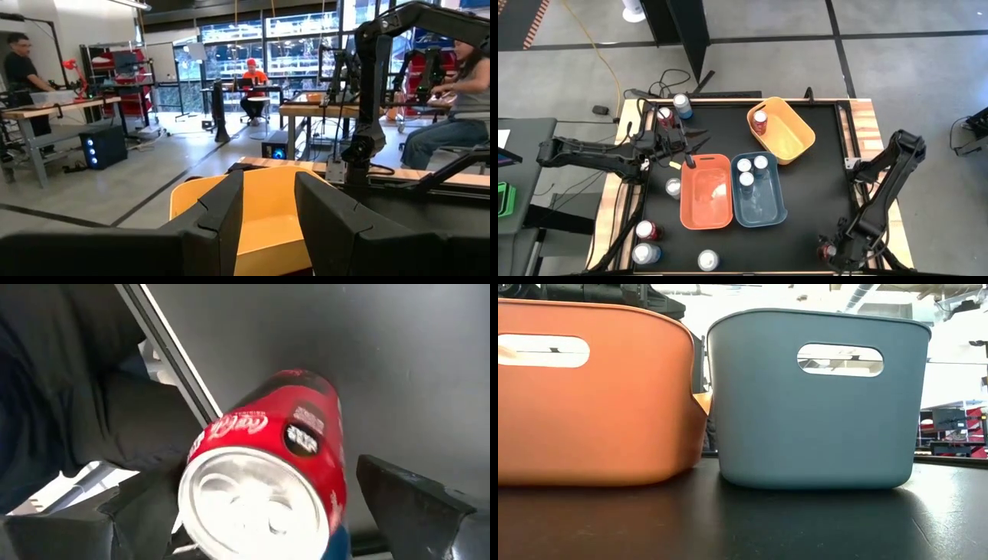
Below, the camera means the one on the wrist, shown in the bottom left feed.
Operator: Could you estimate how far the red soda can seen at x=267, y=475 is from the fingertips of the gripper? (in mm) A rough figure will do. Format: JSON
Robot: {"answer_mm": 30}
